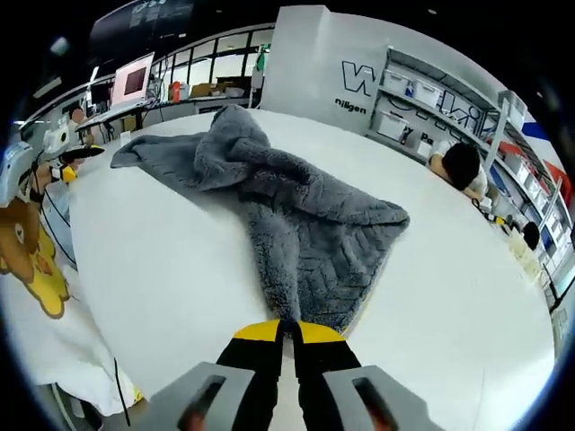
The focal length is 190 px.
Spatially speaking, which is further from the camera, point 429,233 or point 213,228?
point 429,233

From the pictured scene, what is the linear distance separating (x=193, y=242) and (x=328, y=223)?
0.507 ft

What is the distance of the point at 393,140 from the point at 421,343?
2.090 m

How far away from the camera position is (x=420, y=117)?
65.08 inches

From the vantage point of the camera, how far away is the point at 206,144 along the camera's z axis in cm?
21.5

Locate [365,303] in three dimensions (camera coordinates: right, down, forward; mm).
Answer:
(72, 69, 158)

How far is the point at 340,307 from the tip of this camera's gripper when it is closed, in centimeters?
3.9

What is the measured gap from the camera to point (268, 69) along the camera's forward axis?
2051mm

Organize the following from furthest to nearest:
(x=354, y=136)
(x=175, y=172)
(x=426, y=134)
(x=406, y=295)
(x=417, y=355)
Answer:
(x=426, y=134)
(x=354, y=136)
(x=175, y=172)
(x=406, y=295)
(x=417, y=355)

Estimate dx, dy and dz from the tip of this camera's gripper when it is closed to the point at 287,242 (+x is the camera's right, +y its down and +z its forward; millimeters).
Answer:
(-12, -44, 56)

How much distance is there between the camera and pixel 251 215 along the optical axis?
19.8cm

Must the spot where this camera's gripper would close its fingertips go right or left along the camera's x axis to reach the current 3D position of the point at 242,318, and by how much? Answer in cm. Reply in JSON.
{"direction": "left", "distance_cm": 4.8}

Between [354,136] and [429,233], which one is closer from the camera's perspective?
[429,233]

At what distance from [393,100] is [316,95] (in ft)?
3.388

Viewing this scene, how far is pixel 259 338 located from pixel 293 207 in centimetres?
15.4

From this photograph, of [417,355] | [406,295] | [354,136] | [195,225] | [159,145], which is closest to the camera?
[417,355]

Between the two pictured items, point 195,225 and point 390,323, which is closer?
point 390,323

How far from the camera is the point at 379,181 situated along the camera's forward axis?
397 millimetres

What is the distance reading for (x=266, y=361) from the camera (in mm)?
64

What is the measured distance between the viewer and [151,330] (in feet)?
0.346

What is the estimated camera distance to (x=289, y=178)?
186 millimetres

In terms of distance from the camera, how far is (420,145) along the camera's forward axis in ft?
4.907

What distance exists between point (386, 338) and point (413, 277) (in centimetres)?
9.5

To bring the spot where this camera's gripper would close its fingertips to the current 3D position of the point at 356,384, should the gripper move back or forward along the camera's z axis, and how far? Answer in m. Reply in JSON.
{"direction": "back", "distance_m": 0.078}

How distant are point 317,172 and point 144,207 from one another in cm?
23.4

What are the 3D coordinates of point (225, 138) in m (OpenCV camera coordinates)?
(-0.086, -0.125, 0.224)

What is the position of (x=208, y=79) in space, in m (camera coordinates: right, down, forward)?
(-1.845, -3.508, 3.033)
